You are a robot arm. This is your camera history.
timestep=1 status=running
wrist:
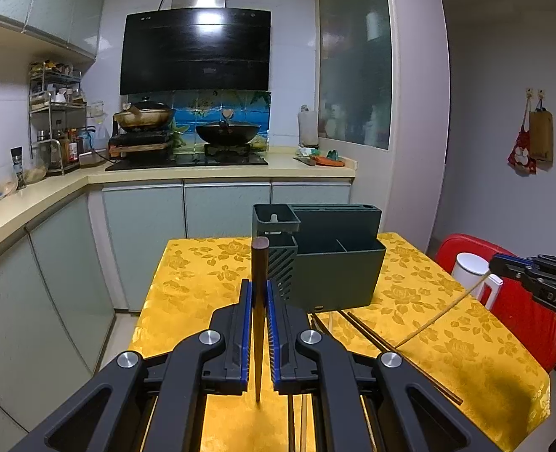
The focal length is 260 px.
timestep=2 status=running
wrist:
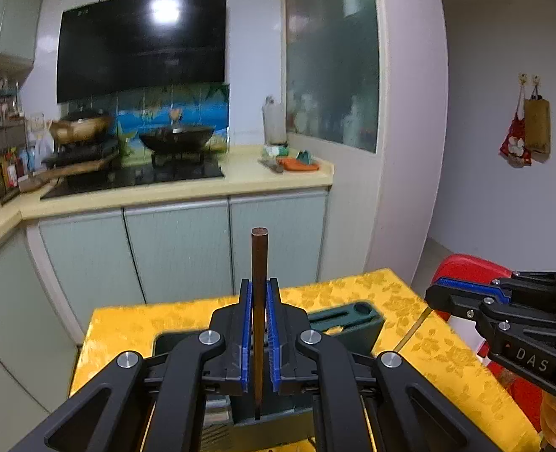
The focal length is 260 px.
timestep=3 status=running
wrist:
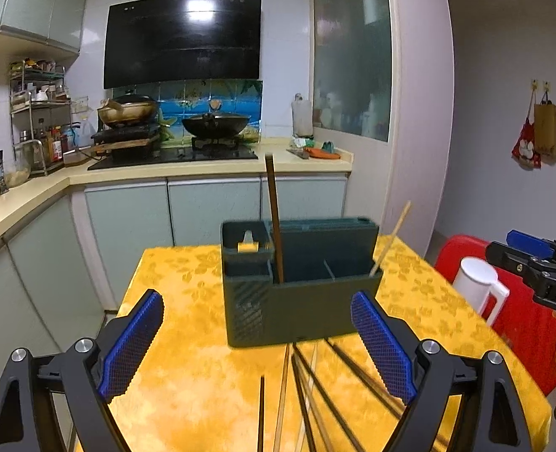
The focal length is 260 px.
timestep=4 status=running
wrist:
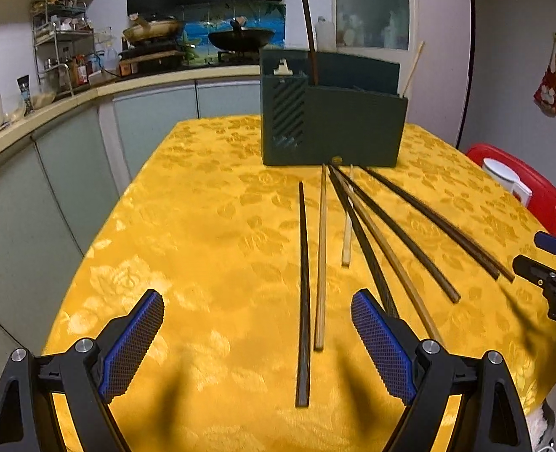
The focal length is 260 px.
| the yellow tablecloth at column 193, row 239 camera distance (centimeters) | 23.0 |
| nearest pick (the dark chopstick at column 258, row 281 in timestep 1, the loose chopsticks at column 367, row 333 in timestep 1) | dark chopstick |
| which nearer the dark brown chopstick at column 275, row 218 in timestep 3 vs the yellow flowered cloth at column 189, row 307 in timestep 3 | dark brown chopstick |
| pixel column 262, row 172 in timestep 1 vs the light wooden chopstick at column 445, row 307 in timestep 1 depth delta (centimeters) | 64.0 |
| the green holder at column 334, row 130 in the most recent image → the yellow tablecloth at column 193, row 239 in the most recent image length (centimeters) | 23.3 |
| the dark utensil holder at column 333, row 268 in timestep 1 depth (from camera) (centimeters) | 38.2 |
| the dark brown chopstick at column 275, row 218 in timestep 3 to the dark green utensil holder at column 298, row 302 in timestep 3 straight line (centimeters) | 12.1 |
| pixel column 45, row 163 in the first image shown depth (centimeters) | 85.0 |
